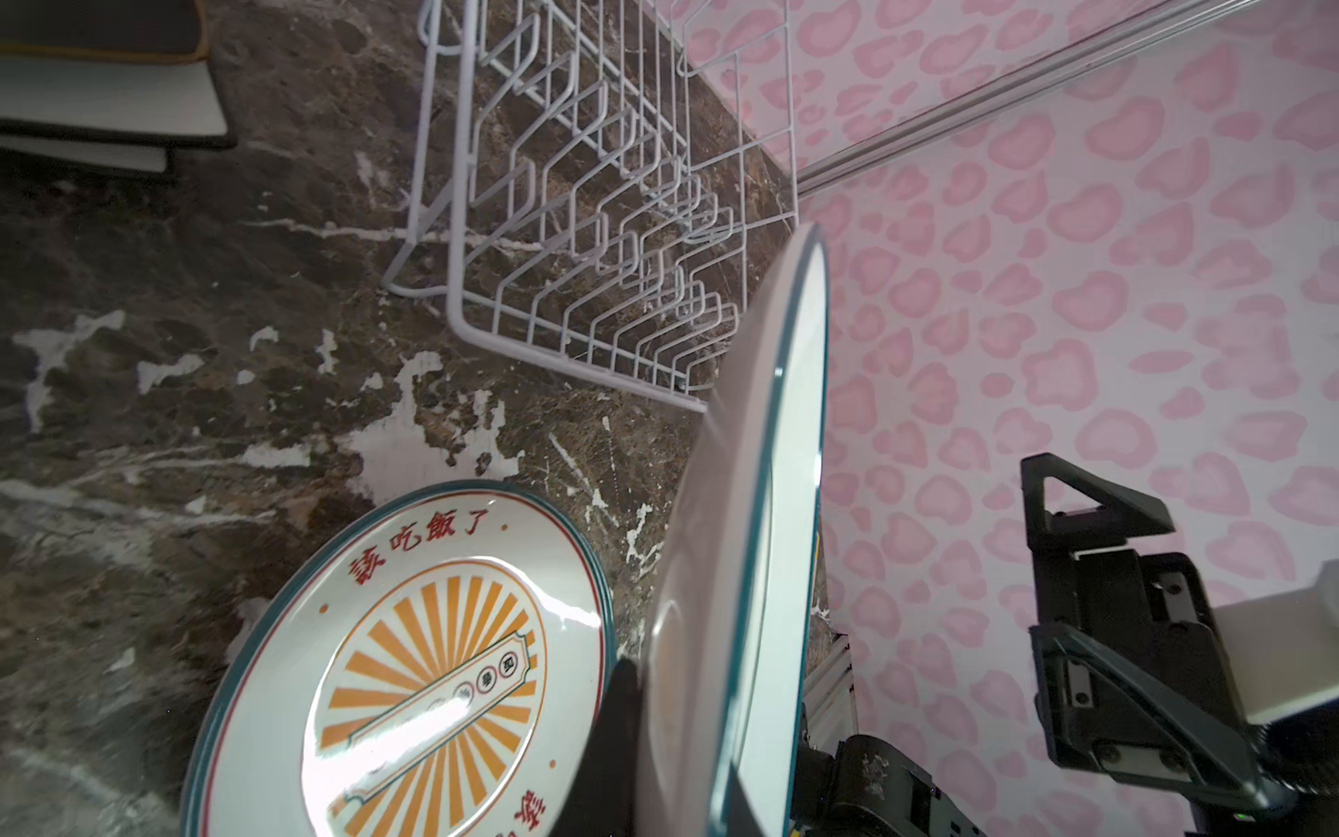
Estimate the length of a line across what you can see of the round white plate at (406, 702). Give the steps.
True size ~ 19.4 cm
Edge pixels: (238, 659), (612, 659)
Size in the image = 612 - 238 = 374 px
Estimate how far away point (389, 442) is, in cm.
24.5
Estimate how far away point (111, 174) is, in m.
0.161
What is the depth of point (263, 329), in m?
0.208
